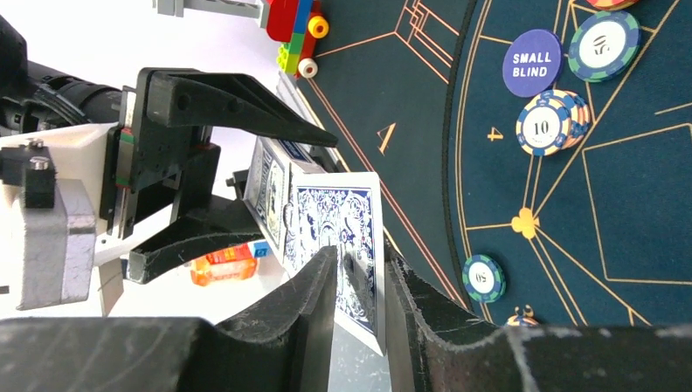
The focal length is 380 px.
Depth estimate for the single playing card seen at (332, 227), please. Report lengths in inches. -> About 6.3 in from the camera.
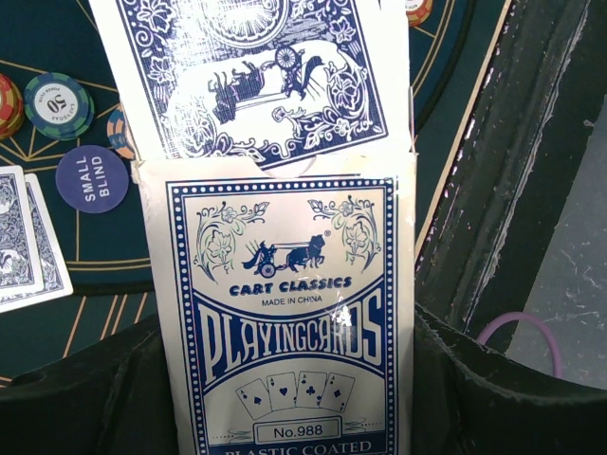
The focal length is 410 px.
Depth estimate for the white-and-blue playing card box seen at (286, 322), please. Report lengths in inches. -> About 3.9 in from the camera.
